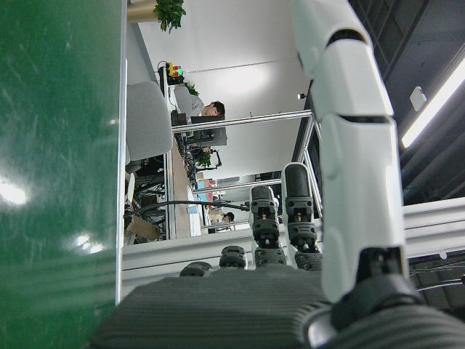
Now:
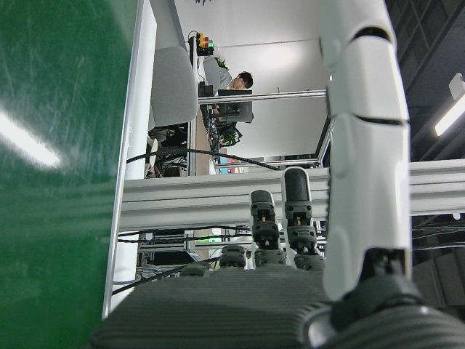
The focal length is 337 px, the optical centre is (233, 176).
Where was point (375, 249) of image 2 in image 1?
on the gripper
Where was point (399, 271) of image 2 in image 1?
on the gripper
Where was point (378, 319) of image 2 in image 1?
on the gripper
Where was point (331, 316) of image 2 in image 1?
on the gripper
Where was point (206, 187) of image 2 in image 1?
[198, 248]
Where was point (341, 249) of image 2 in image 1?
on the gripper
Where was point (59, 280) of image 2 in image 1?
out of view
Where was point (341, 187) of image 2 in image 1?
on the gripper
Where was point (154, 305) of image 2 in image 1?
on the gripper
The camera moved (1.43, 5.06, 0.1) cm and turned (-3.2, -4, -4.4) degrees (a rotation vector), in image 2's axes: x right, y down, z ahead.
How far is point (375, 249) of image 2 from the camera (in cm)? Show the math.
Match in image 1: it moves with the camera, so can't triangulate
Depth by eye ~ 6.5 cm
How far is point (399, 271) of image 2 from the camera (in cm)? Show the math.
Match in image 1: it moves with the camera, so can't triangulate
Depth by eye ~ 6.4 cm
